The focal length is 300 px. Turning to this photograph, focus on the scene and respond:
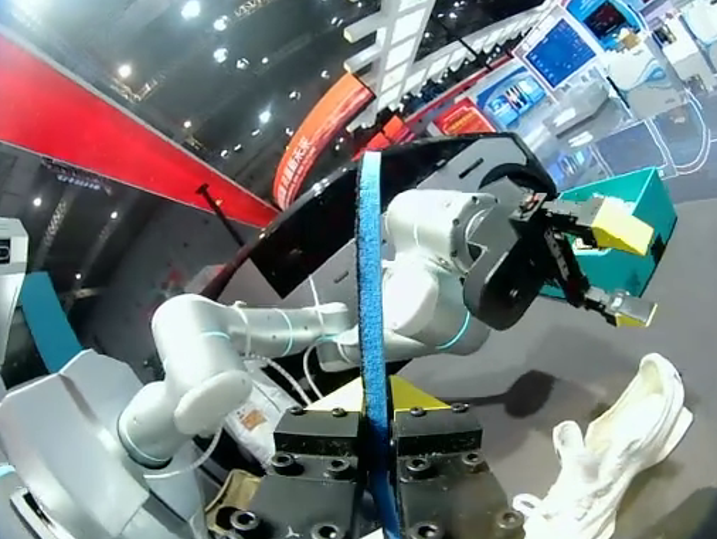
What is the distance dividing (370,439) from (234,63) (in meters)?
5.967

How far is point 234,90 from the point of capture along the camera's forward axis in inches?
185.13

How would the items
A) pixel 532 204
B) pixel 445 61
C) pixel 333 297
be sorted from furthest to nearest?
pixel 445 61 → pixel 333 297 → pixel 532 204

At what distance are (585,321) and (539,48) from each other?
779.1cm

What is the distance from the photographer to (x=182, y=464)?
434 mm

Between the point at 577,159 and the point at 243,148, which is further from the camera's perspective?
the point at 243,148

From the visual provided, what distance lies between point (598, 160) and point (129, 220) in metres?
9.600

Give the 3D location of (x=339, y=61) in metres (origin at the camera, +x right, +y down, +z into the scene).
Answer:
(-0.505, -4.658, 5.591)

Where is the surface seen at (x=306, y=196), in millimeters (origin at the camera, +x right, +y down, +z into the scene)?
(-488, -682, 2734)

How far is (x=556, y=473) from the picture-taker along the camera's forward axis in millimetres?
281

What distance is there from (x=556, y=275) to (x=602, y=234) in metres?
0.083

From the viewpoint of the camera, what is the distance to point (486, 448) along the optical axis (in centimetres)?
43.3

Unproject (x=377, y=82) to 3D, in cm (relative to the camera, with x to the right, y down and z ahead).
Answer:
(39.8, -451.6, 628.1)

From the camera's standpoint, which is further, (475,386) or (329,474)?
(475,386)

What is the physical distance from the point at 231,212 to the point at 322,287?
14.719 ft

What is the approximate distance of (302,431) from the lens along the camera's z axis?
3.06 inches

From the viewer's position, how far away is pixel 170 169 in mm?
4937

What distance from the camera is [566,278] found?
226 mm

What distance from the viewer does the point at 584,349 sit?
0.426m

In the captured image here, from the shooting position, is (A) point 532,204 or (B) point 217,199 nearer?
(A) point 532,204

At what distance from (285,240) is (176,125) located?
13.513 feet

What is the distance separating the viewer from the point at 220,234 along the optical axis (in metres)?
6.061

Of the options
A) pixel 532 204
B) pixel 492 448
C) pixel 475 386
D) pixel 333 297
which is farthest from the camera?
pixel 333 297
